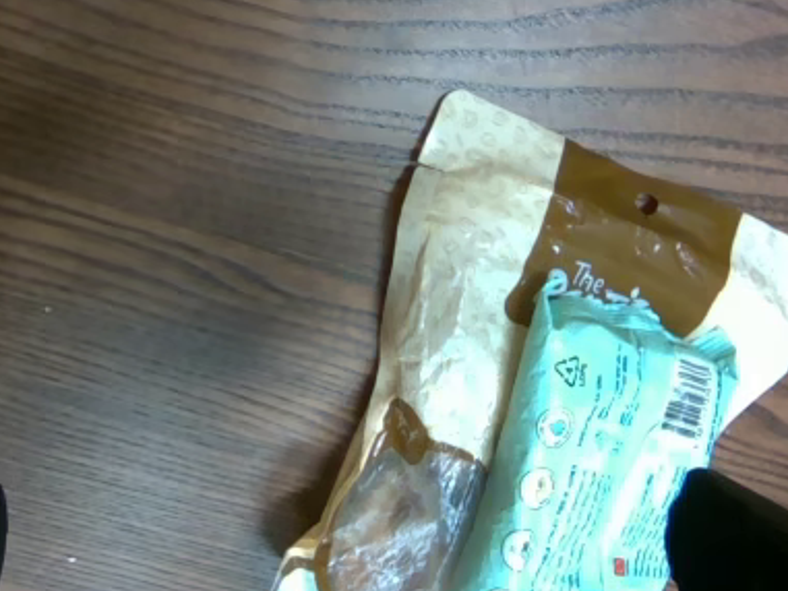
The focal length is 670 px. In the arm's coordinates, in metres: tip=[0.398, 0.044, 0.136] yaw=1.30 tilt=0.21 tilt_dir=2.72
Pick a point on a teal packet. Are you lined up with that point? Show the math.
Teal packet: at (621, 389)
Spot straight below the gripper: (298, 263)
Error right in the picture ≈ 0.098 m
Error up in the picture ≈ -0.029 m
Picture right, in the arm's axes = (cos(yaw), sin(yaw)) = (cos(1.30), sin(1.30)) = (0.267, 0.964)
Picture up, in the arm's axes = (-sin(yaw), cos(yaw)) = (-0.964, 0.267)
Move = error right × picture right + error up × picture up = 0.098 × (0.267, 0.964) + (-0.029) × (-0.964, 0.267) = (0.054, 0.087) m
Goal = tip + move = (0.398, 0.044) + (0.054, 0.087) = (0.452, 0.131) m
Length of the move = √(0.054² + 0.087²) = 0.102 m
Lined up (within 0.02 m)? 0.102 ≥ 0.02, so no
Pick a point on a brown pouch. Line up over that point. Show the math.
Brown pouch: at (532, 215)
Spot straight below the gripper: (298, 263)
Error right in the picture ≈ 0.073 m
Error up in the picture ≈ 0.020 m
Picture right, in the arm's axes = (cos(yaw), sin(yaw)) = (cos(1.30), sin(1.30)) = (0.267, 0.964)
Picture up, in the arm's axes = (-sin(yaw), cos(yaw)) = (-0.964, 0.267)
Move = error right × picture right + error up × picture up = 0.073 × (0.267, 0.964) + 0.020 × (-0.964, 0.267) = (0.000, 0.076) m
Goal = tip + move = (0.398, 0.044) + (0.000, 0.076) = (0.398, 0.120) m
Length of the move = √(0.000² + 0.076²) = 0.076 m
Lined up before moving (within 0.02 m)? 0.076 ≥ 0.02, so no
